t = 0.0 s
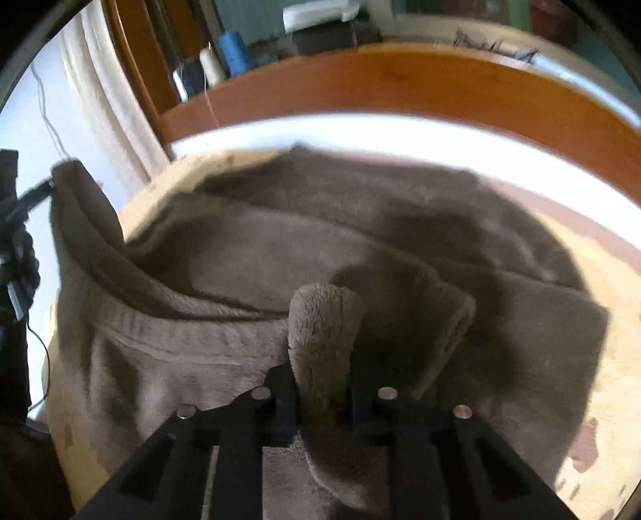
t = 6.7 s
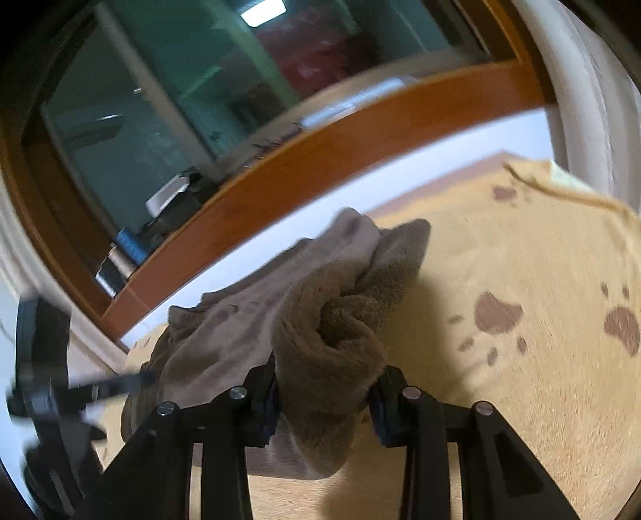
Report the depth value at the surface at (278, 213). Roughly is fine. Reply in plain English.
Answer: 462 millimeters, roughly.
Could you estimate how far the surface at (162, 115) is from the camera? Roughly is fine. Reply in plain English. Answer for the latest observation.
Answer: Its depth is about 361 millimeters.
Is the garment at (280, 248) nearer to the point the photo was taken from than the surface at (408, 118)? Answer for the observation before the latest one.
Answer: Yes.
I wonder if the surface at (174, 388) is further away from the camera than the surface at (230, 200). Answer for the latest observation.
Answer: No.
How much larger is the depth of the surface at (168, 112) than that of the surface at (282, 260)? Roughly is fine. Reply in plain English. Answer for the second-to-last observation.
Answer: 331 millimeters.
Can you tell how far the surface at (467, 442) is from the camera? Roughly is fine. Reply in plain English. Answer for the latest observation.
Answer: Looks like 62 millimeters.
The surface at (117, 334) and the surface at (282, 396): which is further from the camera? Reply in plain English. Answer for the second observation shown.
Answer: Looks like the surface at (117, 334).
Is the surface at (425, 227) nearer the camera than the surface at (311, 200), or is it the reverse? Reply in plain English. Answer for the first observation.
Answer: Closer: the surface at (425, 227)
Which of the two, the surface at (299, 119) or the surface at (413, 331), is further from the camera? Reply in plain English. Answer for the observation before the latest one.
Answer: The surface at (299, 119) is further.
